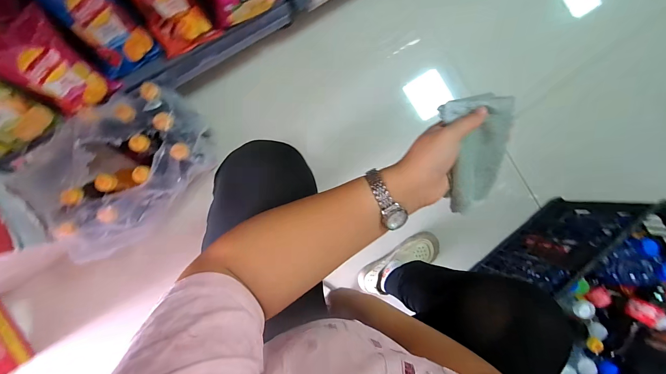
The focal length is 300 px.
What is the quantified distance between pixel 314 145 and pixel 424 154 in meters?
0.674

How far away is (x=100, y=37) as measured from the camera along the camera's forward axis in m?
0.571

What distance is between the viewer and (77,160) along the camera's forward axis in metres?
0.553

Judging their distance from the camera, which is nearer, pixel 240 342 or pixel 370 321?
pixel 240 342

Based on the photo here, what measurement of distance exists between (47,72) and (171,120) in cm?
21.1

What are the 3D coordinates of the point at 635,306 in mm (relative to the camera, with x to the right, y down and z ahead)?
(728, 289, 721)

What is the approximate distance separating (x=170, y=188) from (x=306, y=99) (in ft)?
1.600

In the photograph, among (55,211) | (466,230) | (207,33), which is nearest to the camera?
(55,211)

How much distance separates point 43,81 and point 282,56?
534 mm

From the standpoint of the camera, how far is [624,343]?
72.7 centimetres

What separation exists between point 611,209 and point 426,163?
30.28 inches

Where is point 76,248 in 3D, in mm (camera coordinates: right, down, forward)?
(-499, 120, 583)

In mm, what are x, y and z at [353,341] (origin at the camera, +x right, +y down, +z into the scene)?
(22, 165, 319)

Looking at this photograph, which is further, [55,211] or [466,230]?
[466,230]

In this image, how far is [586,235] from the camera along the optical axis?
2.614 ft

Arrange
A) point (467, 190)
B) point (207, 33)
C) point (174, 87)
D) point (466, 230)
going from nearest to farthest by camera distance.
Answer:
point (467, 190) → point (207, 33) → point (174, 87) → point (466, 230)

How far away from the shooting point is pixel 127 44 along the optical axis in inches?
23.75

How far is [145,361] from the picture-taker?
7.72 inches

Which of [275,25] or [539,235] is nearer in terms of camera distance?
[275,25]

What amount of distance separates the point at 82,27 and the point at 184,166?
0.304 m

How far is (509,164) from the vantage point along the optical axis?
94.5cm

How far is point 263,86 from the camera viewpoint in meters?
0.891

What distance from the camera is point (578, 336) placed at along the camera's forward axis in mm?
721
